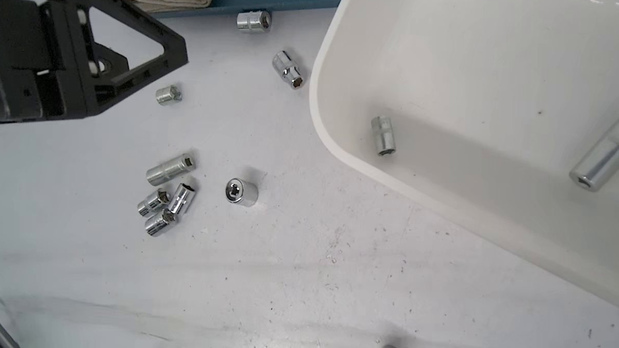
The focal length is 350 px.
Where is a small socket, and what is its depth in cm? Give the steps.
Position in the image: (383, 135)
Endpoints: (379, 116), (386, 154)
Apparent size = √((386 − 379)² + (154 − 116)²) = 39 px
True size ≈ 2.7 cm
Distance from the camera = focal length × true size / apparent size = 350 × 2.7 / 39 = 24.2 cm
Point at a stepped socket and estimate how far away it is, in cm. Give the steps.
Position in the image: (287, 68)
Endpoints: (275, 53), (299, 86)
Apparent size = √((299 − 275)² + (86 − 53)²) = 41 px
True size ≈ 3.3 cm
Distance from the camera = focal length × true size / apparent size = 350 × 3.3 / 41 = 28.2 cm
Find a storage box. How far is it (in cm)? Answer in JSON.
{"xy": [323, 80], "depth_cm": 21.4}
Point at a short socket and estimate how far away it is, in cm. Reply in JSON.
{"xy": [168, 95], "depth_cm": 34.4}
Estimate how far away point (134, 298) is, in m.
0.34
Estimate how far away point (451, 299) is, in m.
0.23
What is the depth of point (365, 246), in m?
0.25
